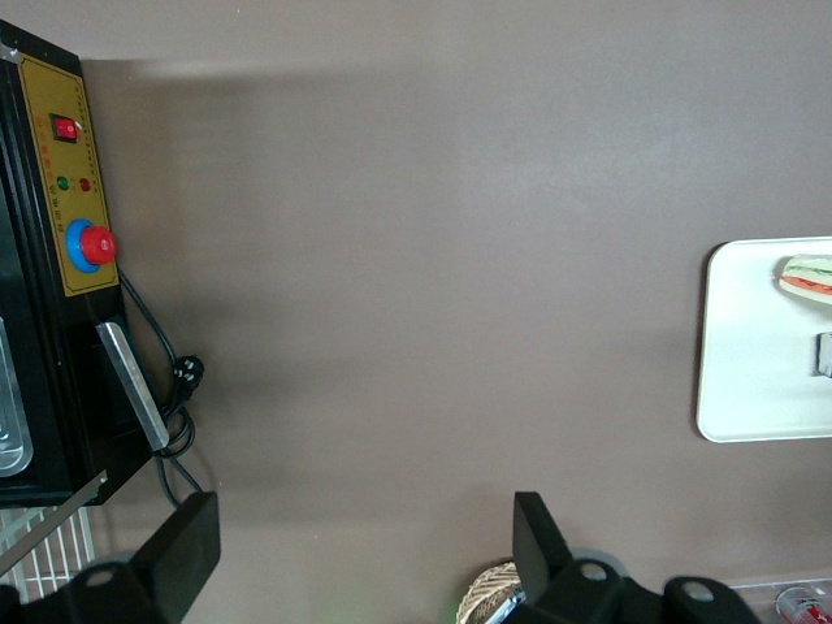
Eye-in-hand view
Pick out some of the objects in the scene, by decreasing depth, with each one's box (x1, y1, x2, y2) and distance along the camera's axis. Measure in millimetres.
1. wicker basket: [456, 562, 525, 624], 644 mm
2. white wire rack: [0, 507, 95, 603], 641 mm
3. white tray: [697, 237, 832, 442], 620 mm

